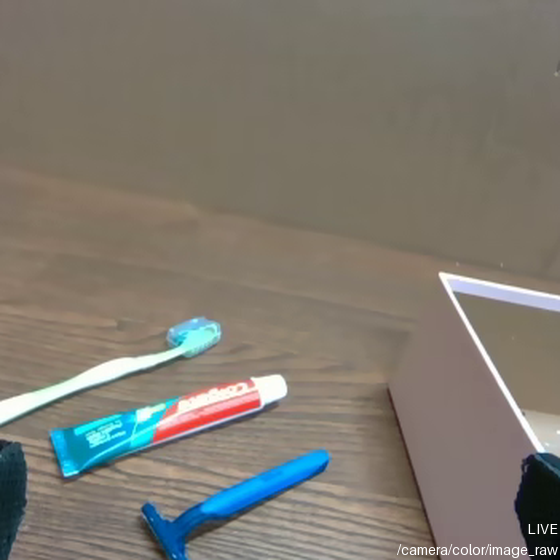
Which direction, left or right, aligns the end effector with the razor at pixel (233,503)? Left
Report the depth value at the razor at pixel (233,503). 0.264 meters
